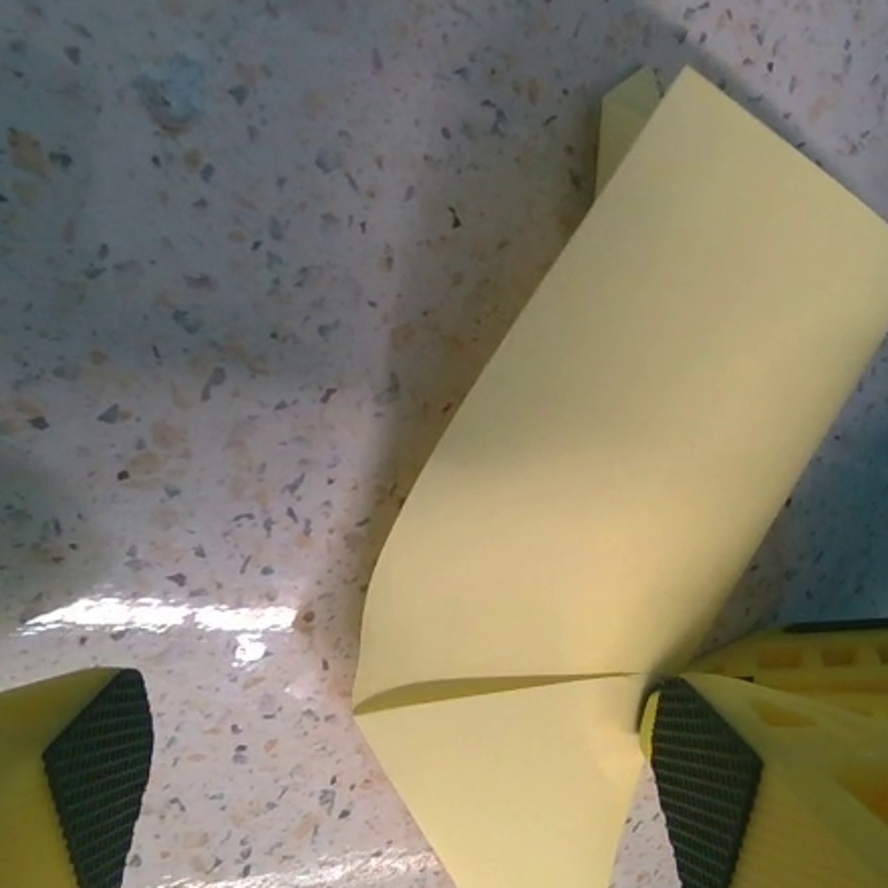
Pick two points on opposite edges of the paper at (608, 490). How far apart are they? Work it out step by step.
Actual span ≈ 14.7 cm
Endpoints: (430, 839), (786, 144)
Span in pixels = √((786 − 430)² + (839 − 144)²) = 781 px
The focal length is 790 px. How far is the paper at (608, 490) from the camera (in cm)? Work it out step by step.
Depth = focal length × actual span ÷ span in pixels = 790 × 14.7 ÷ 781 = 14.9 cm
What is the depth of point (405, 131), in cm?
10.9
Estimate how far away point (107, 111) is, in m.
0.092
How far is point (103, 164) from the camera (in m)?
0.093
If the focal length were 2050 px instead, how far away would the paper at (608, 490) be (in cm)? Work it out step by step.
Depth = focal length × actual span ÷ span in pixels = 2050 × 14.7 ÷ 781 = 38.6 cm
